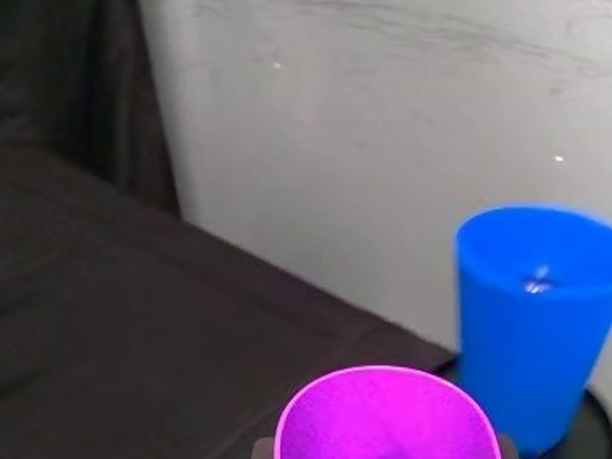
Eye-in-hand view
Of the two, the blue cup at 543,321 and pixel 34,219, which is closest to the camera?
the blue cup at 543,321
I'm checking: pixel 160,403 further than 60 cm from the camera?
no
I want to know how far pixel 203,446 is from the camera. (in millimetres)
369 mm
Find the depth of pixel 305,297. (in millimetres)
503 mm
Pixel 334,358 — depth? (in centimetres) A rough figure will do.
44 cm
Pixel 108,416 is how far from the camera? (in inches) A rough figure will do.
15 in
